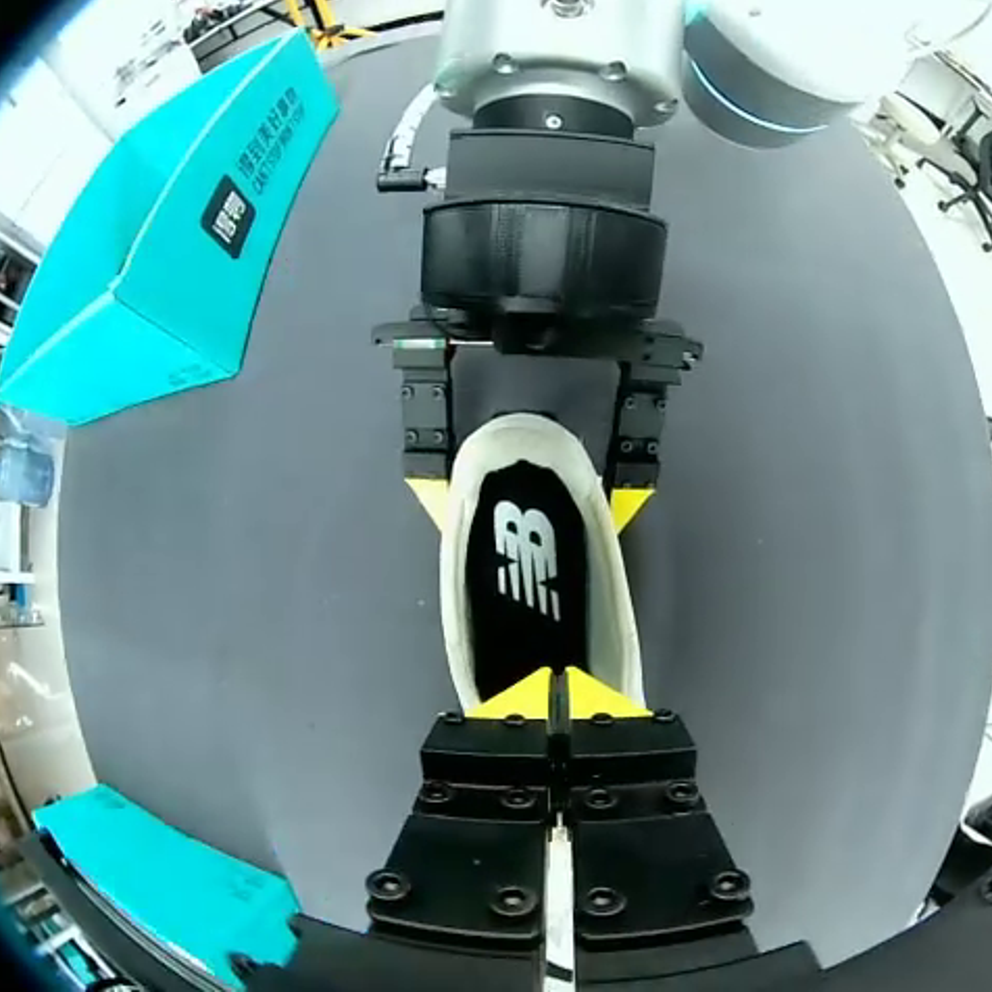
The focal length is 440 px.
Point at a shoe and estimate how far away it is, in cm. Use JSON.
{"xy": [534, 586], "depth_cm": 20.8}
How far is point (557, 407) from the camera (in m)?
0.260
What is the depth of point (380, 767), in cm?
23.0
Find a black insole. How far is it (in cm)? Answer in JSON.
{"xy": [526, 542], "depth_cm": 21.1}
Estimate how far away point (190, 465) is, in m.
0.251
